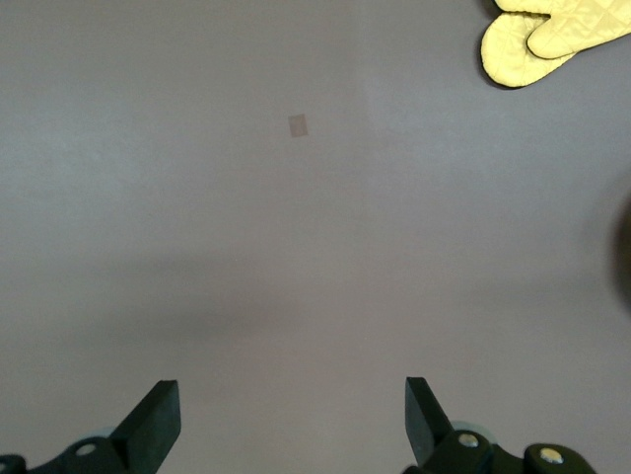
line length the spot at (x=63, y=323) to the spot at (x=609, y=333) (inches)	33.2
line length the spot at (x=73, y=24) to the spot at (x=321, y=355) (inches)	23.3
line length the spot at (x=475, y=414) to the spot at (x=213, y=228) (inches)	19.8
